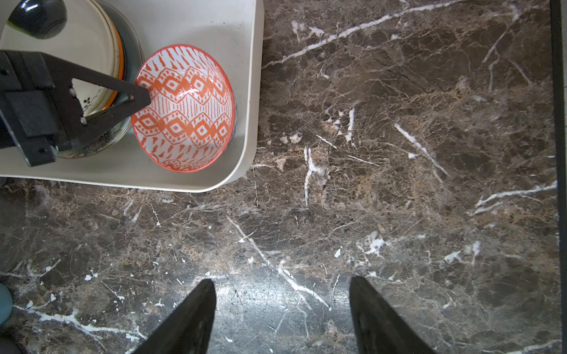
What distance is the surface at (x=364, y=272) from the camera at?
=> 249 mm
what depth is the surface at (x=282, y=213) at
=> 257 mm
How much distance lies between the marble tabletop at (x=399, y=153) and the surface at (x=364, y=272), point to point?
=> 144 mm
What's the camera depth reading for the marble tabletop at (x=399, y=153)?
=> 245 mm
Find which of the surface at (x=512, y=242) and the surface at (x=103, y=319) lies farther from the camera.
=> The surface at (x=103, y=319)
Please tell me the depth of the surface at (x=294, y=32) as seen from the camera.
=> 257 mm
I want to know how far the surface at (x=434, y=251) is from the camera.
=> 242 mm
